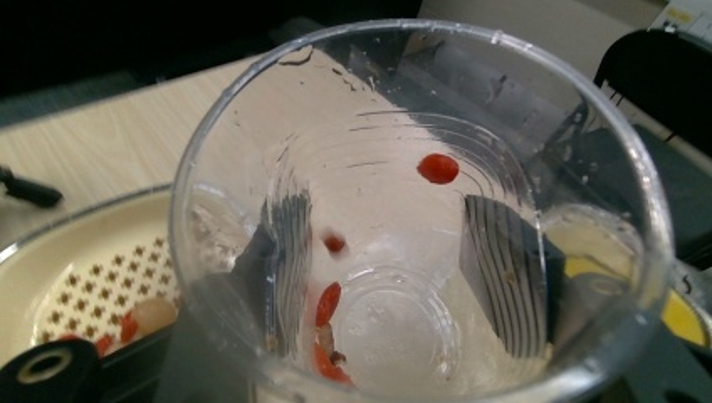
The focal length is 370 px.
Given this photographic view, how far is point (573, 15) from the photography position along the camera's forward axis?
132.6 cm

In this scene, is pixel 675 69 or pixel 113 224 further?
pixel 675 69

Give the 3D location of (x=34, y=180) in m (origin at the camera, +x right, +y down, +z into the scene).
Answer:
(-0.301, -0.021, 0.340)

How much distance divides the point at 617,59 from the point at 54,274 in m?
1.026

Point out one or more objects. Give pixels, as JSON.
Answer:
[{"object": "clear cup", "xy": [420, 219]}]

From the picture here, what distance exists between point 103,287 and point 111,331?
30mm

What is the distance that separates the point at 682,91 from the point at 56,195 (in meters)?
1.013

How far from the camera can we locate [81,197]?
1.103 ft

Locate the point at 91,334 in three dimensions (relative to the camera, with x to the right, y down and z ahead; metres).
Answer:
(-0.149, 0.075, 0.205)

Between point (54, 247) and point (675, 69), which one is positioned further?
point (675, 69)

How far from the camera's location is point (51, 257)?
0.217 metres

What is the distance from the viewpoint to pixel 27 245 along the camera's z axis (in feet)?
0.690

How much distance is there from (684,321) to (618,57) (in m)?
0.791

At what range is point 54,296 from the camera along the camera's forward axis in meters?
0.212

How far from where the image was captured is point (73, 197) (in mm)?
335

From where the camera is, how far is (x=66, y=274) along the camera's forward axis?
8.68 inches

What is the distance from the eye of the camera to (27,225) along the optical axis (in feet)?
1.021
